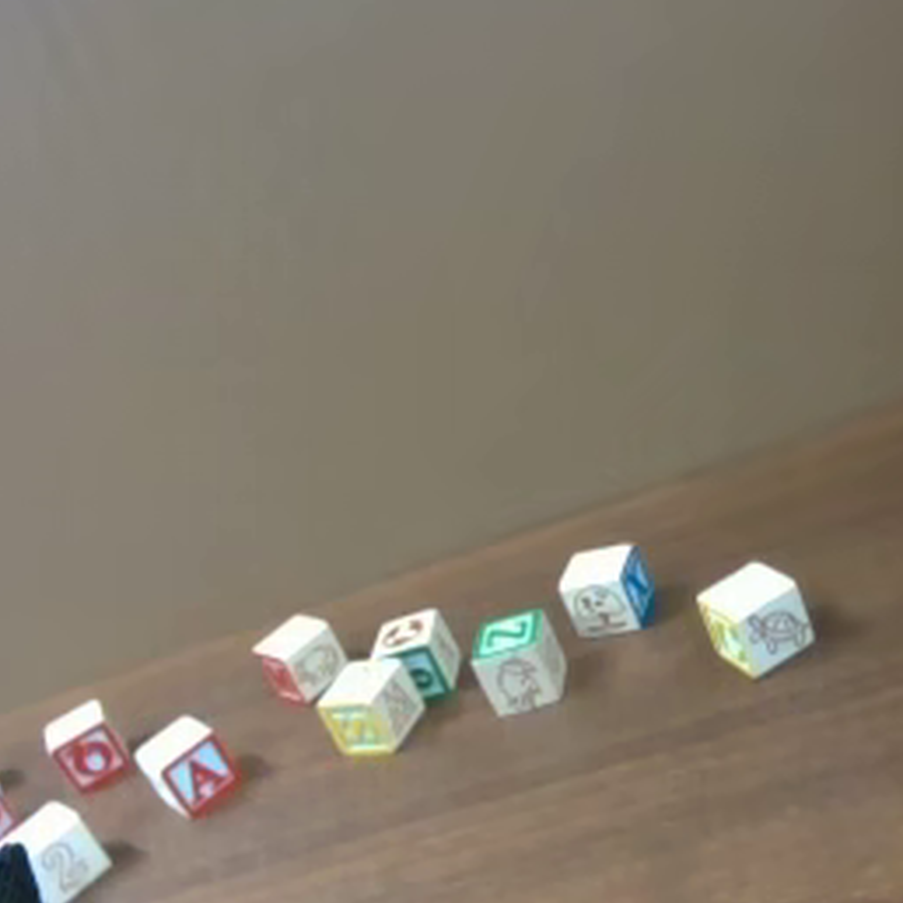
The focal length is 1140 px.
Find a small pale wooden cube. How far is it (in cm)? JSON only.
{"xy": [50, 834], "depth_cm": 47.8}
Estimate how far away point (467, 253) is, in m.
0.586
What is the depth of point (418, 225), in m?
0.579
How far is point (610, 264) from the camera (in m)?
0.589
